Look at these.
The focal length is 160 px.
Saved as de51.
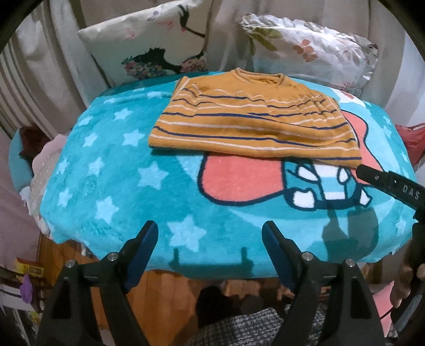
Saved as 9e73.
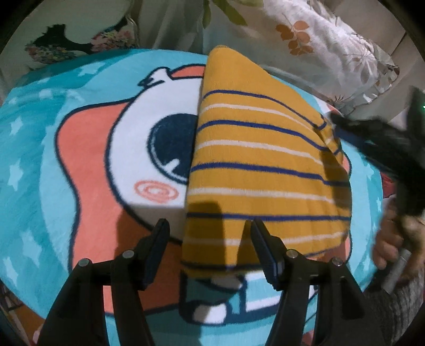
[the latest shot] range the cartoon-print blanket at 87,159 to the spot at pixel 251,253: 201 mm.
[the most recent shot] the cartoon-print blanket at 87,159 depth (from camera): 154 mm.
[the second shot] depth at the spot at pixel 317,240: 140 mm.
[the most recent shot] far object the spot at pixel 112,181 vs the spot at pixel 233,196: The spot at pixel 112,181.
